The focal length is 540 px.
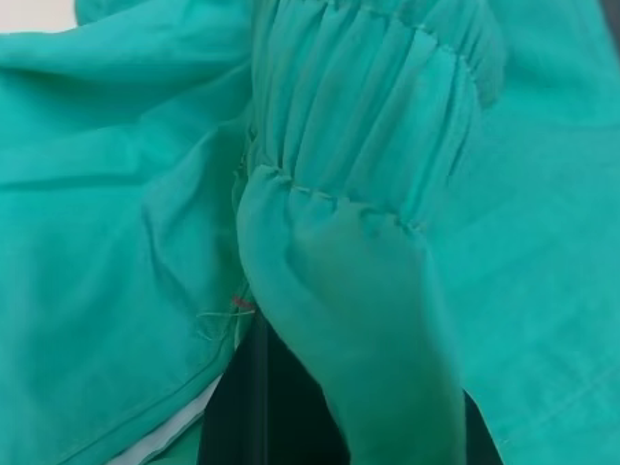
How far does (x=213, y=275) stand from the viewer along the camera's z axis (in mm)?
106

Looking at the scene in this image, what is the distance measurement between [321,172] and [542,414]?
0.07 m

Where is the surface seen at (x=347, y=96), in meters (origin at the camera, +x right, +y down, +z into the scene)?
(0.005, -0.017, 0.068)

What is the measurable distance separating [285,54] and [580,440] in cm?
8.6

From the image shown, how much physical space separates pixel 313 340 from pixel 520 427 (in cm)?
5.4

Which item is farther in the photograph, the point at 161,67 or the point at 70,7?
the point at 70,7

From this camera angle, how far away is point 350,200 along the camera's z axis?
6.8 centimetres

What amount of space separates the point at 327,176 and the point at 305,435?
0.03 m

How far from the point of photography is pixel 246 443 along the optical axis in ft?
0.19

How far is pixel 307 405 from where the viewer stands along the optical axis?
63 mm

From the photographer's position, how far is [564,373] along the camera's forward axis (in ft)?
0.34

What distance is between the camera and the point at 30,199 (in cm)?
12.1

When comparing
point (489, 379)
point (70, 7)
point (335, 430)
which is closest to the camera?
point (335, 430)

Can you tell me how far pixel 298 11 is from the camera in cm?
7.1

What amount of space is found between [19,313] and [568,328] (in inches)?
4.37

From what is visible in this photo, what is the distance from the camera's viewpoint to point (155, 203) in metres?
0.11

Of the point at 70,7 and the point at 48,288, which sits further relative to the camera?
the point at 70,7

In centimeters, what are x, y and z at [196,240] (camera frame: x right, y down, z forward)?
(-2.3, 0.2, 11.0)

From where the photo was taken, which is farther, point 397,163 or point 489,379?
point 489,379

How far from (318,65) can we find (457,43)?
0.02 metres

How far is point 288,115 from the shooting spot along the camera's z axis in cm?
7.0

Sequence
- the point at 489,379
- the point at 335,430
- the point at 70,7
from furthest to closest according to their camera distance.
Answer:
1. the point at 70,7
2. the point at 489,379
3. the point at 335,430

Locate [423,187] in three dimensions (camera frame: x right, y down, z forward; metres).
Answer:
(0.014, -0.006, 0.069)
